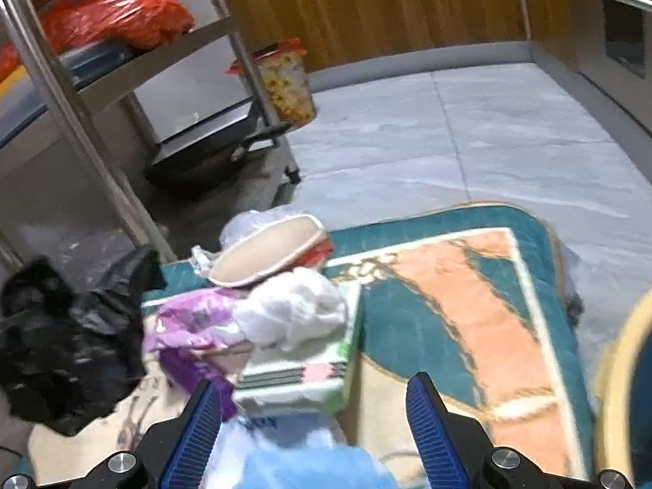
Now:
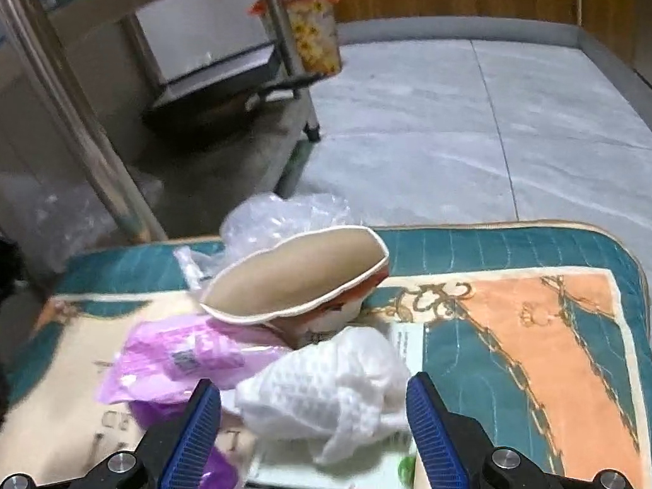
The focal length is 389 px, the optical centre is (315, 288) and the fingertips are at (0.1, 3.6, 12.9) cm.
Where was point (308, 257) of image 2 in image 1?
[274, 238]
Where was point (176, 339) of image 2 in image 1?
[194, 303]
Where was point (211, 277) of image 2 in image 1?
[214, 262]
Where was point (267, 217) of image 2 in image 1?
[250, 223]
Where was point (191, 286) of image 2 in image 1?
[202, 272]
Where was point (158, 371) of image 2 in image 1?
[182, 328]
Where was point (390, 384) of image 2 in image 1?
[322, 293]
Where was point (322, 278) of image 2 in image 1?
[284, 249]
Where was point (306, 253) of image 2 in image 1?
[273, 236]
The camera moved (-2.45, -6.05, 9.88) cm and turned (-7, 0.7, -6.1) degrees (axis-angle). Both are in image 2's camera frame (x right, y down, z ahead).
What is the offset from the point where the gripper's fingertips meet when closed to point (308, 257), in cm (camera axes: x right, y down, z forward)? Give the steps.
In image 1: (274, 238)
Lens distortion: small
Corrected for the turn = (274, 238) rotated by (7, -0.7, 6.1) degrees = (276, 184)
Shift in y = 184 - 257 = -73 px
Pixels from centre = 184 - 288 = -104 px
Depth = (focal length × move down - pixels from centre × move ahead) / shift = (389 × (-6.05) - (-104) × 9.88) / (-73) = (-2353.45 - (-1027.52)) / (-73) = -1325.93 / (-73) = 18.2 cm
Right of the camera = (x - centre x) × depth / focal length = (308 - 315) × 18.2 / 389 = -0.3 cm
Down from the camera = (y - centre y) × depth / focal length = (257 - 288) × 18.2 / 389 = -1.5 cm
Offset = (right, down, depth) - fingertips = (-0.3, -1.5, 18.2) - (0.1, 3.6, 12.9) = (-0.4, -5.1, 5.3) cm
Between the fingers? no
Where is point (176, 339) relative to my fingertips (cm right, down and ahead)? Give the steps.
In image 1: (194, 303)
Lens distortion: small
Corrected for the turn = (194, 303) rotated by (7, -0.7, 6.1) degrees = (190, 242)
Shift in y = 242 - 339 = -97 px
Pixels from centre = 242 - 288 = -46 px
Depth = (focal length × move down - pixels from centre × move ahead) / shift = (389 × (-6.05) - (-46) × 9.88) / (-97) = (-2353.45 - (-454.48)) / (-97) = -1898.97 / (-97) = 19.6 cm
Right of the camera ≈ -7.4 cm
Down from the camera ≈ 2.7 cm
Offset = (right, down, depth) - fingertips = (-7.4, 2.7, 19.6) - (0.1, 3.6, 12.9) = (-7.5, -0.9, 6.7) cm
Between the fingers? no
